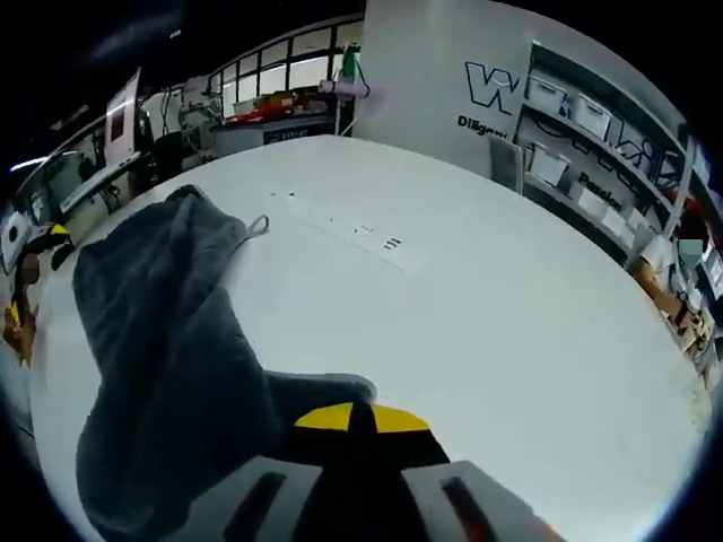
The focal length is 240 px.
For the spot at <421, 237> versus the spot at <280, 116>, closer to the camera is the spot at <421, 237>.
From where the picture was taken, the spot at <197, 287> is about 0.18 m away.
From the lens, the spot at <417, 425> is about 0.09 m away.
